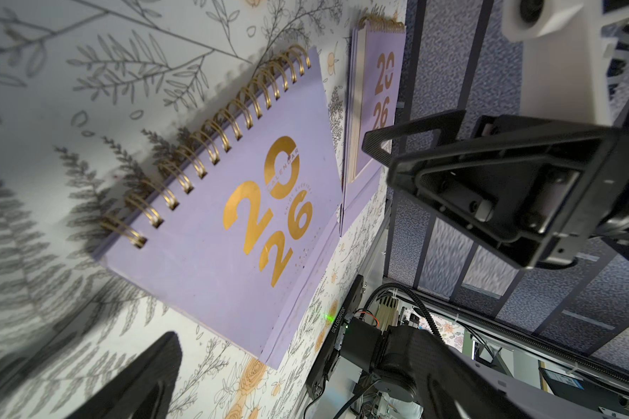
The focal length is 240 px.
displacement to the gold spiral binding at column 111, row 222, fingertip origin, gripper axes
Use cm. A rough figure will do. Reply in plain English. 7 cm to the left, 4 cm up and 1 cm forward to reach the gold spiral binding at column 111, row 222.
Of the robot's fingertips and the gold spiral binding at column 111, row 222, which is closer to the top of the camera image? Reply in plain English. The gold spiral binding at column 111, row 222 is nearer the top of the camera image than the robot's fingertips.
